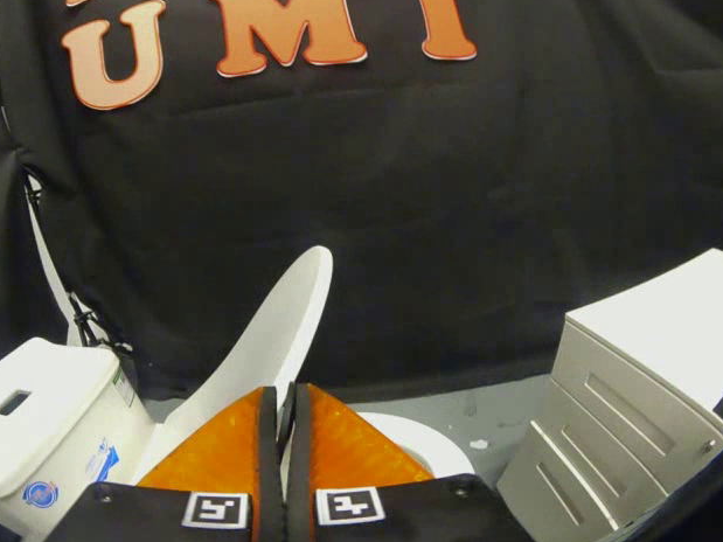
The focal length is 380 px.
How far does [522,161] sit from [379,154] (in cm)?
45.8

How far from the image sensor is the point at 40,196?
0.945 meters

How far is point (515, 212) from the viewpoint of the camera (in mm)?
1110

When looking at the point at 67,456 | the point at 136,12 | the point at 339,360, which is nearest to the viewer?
the point at 67,456

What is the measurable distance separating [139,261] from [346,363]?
0.842 meters

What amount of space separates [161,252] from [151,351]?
1.744ft

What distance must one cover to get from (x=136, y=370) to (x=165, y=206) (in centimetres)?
89.8

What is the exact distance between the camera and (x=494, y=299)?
4.137ft

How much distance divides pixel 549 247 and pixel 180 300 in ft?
4.203

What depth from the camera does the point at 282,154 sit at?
0.964 m

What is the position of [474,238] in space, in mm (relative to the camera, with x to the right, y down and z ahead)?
(359, -105, 1142)

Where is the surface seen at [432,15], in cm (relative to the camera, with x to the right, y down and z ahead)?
(25.1, -79.4, 80.8)

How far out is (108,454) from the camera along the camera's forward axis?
0.417m

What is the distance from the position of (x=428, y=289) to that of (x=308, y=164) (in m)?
0.585

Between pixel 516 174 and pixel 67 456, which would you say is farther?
pixel 516 174

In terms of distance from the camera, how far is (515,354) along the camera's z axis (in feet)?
4.604

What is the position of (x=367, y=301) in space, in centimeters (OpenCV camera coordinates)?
(2.1, 11.5, 121.7)

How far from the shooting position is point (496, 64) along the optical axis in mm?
893

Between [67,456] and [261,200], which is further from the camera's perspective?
[261,200]

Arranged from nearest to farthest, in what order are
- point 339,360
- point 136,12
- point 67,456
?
point 67,456
point 136,12
point 339,360

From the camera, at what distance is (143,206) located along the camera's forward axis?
3.283 ft

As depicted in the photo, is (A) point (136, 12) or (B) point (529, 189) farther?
(B) point (529, 189)

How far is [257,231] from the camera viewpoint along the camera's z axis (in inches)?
42.12
